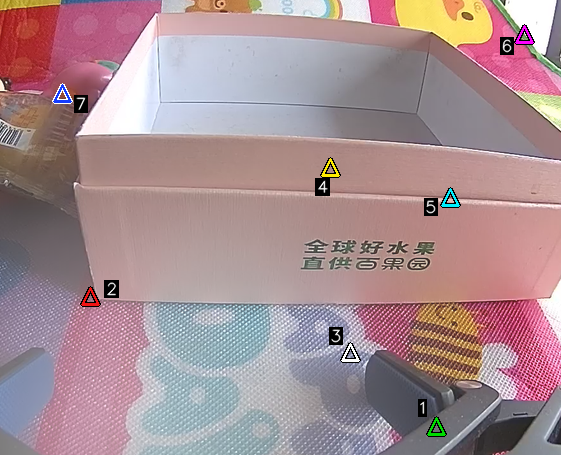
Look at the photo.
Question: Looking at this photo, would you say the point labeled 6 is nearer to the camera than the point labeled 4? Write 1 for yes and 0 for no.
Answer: 0

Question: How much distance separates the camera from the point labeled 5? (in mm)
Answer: 146 mm

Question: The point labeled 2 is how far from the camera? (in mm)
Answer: 170 mm

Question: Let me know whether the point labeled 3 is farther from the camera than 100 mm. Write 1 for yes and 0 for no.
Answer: 1

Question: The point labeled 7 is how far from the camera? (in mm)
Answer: 277 mm

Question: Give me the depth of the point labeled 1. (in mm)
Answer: 76 mm

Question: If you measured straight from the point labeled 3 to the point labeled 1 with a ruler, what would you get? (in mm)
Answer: 87 mm

